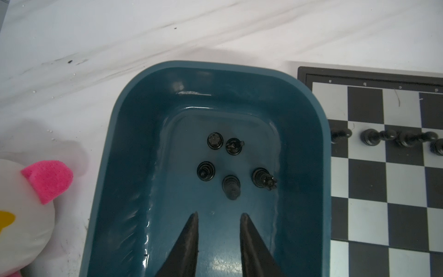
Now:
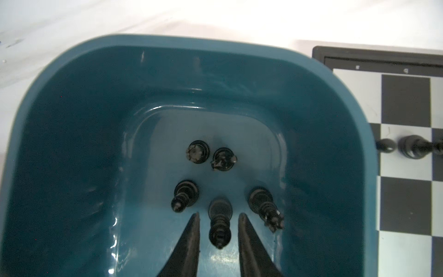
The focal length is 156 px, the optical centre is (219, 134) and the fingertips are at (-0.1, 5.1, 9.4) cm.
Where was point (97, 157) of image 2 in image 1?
[146, 141]
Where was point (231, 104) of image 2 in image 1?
[239, 106]
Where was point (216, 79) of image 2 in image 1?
[229, 88]
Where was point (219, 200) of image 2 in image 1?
[230, 177]
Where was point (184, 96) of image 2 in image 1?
[205, 100]
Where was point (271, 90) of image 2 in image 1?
[267, 96]
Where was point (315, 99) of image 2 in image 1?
[295, 101]
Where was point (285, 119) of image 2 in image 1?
[277, 117]
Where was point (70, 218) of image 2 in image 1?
[129, 180]
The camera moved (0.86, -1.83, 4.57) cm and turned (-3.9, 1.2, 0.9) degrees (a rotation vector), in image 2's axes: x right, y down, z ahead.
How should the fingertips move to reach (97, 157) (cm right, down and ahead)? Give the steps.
Match in image 1: (146, 141)
Lens distortion: small
Without the rotation = (146, 141) rotated by (3.9, -1.2, -0.9) degrees = (142, 132)
Disparity in x = 142 − 97 = 45 px
Pixels from centre = 142 − 219 = -77 px
Depth = (focal length × move right − pixels from centre × move ahead) / disparity = (156 × 0.86 − (-77) × 4.57) / 45 = (134.16 − (-351.89)) / 45 = 486.05 / 45 = 10.8 cm
Right of the camera = (x − centre x) × depth / focal length = (97 − 219) × 10.8 / 156 = -8.4 cm
Down from the camera = (y − centre y) × depth / focal length = (157 − 134) × 10.8 / 156 = 1.6 cm
Offset = (right, down, depth) − fingertips = (-8.4, 1.6, 10.8) − (-0.1, 5.1, 9.4) = (-8.3, -3.5, 1.4) cm
Between the fingers? no
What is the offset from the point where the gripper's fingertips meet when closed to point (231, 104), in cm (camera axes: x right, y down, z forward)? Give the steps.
Match in image 1: (239, 106)
Lens distortion: small
Without the rotation = (239, 106) rotated by (3.9, -1.2, -0.9) degrees = (235, 95)
Disparity in y = 95 − 104 = -9 px, too small to triangulate
Estimated depth ≈ 12.6 cm
Right of the camera = (x − centre x) × depth / focal length = (231 − 219) × 12.6 / 156 = 1.0 cm
Down from the camera = (y − centre y) × depth / focal length = (104 − 134) × 12.6 / 156 = -2.4 cm
Offset = (right, down, depth) − fingertips = (1.0, -2.4, 12.6) − (-0.1, 5.1, 9.4) = (1.1, -7.5, 3.2) cm
Between the fingers? no
